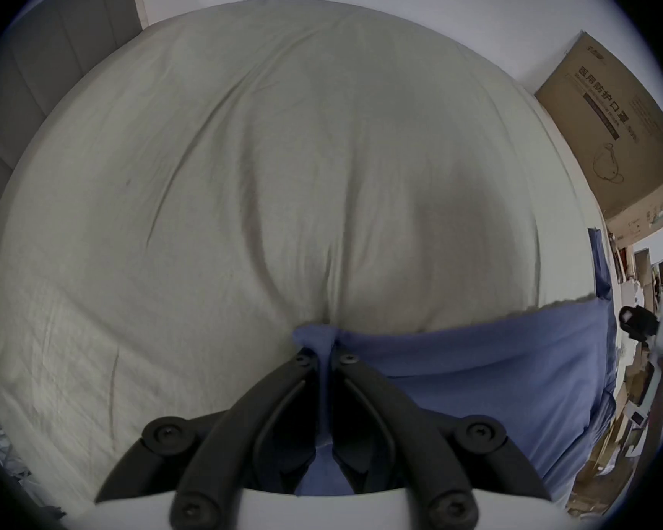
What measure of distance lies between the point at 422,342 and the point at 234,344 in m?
0.093

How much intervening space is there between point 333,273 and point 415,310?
0.155 ft

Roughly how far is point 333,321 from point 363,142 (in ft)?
0.371

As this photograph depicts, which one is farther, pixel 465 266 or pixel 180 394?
pixel 465 266

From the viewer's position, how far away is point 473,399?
0.342 ft

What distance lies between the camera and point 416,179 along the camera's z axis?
128 mm

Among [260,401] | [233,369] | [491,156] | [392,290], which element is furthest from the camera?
[491,156]

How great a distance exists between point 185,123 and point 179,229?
90mm

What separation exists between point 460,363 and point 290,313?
0.334 ft

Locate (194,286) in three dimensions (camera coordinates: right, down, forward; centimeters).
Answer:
(-6.6, 1.1, 9.1)

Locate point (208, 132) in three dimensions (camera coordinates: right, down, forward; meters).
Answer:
(-0.082, -0.089, 0.113)

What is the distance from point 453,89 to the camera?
0.616ft

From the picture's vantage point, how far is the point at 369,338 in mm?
101

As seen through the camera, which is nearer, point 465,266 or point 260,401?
point 260,401

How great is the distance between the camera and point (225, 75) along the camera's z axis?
13.3 centimetres

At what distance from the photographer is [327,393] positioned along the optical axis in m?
0.090

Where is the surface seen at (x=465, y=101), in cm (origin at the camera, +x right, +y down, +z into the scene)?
(17.0, -20.0, 18.5)

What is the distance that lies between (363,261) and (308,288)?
0.030 m

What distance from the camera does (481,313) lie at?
0.372 ft

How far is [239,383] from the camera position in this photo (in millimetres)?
85

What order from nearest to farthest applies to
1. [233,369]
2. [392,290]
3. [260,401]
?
[260,401] < [233,369] < [392,290]

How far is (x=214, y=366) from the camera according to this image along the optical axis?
85 mm
